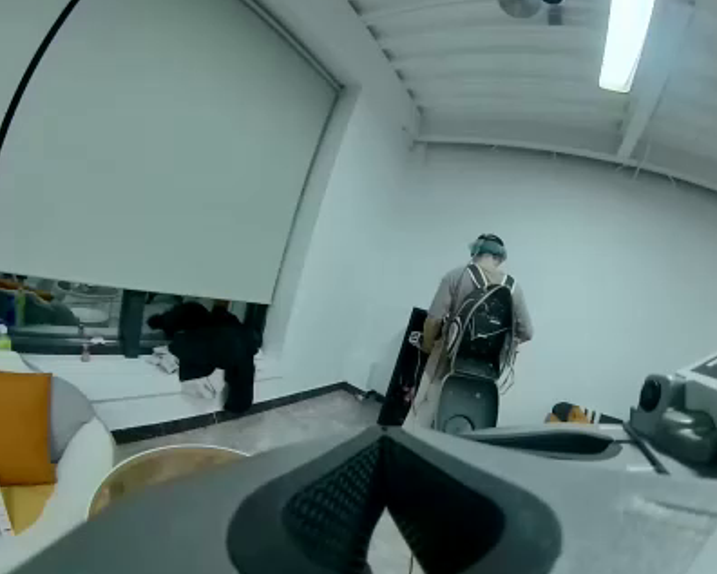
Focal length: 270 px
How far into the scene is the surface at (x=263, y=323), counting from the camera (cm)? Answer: around 199.2 cm
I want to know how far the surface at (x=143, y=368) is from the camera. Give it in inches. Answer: around 48.5 in
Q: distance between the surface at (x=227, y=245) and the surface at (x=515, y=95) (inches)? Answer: around 91.6 in
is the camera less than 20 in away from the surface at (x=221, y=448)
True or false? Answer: false
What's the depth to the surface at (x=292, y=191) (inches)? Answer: around 72.2 in
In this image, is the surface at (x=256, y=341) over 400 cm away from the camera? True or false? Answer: false
